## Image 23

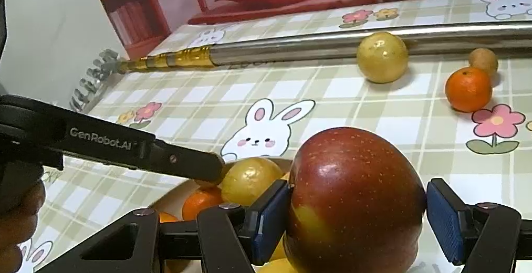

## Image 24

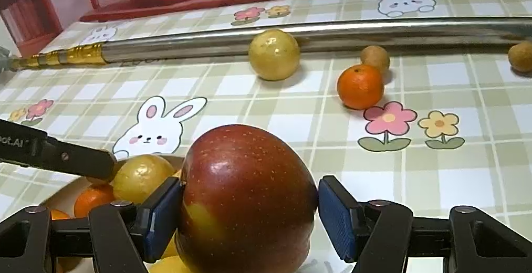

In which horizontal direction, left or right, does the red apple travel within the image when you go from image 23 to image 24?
left
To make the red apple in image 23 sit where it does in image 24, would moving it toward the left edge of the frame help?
yes
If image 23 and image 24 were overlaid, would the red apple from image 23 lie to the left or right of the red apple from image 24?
right
